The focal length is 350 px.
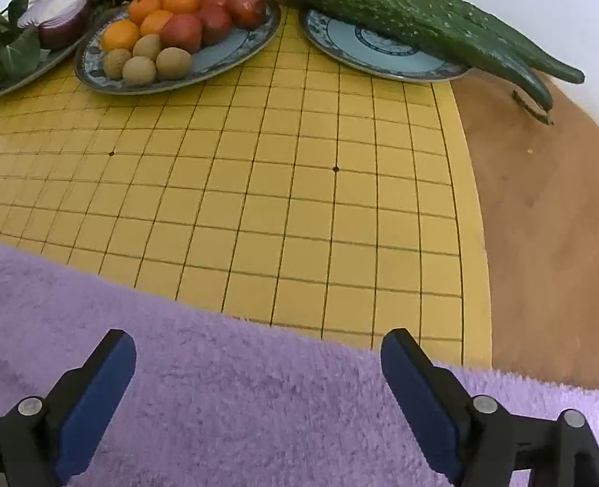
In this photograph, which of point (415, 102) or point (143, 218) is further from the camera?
point (415, 102)

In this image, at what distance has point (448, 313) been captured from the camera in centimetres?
16.0

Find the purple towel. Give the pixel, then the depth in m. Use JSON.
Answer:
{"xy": [259, 426], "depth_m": 0.133}

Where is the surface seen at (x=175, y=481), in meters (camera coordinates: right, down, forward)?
(-0.049, 0.102, 0.118)

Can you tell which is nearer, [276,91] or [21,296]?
[21,296]

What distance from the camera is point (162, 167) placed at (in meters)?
0.193

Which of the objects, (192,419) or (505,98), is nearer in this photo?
(192,419)

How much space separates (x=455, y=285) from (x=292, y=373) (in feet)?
0.300

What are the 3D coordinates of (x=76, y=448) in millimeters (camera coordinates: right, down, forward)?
(-47, 46, 57)

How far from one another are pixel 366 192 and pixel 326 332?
79 millimetres

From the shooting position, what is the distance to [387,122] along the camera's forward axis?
0.695ft

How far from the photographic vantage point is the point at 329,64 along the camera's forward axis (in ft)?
0.776

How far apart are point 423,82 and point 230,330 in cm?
19.8

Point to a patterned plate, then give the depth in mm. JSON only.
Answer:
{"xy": [241, 42], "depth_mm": 238}

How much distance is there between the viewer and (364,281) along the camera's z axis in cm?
16.7

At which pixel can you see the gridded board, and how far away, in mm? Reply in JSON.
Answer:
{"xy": [231, 196], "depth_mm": 186}

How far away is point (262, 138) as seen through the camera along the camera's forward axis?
20.4 cm

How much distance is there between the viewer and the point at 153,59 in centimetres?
21.2

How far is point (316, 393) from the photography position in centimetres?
13.9

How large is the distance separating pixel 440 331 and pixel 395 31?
0.209 metres
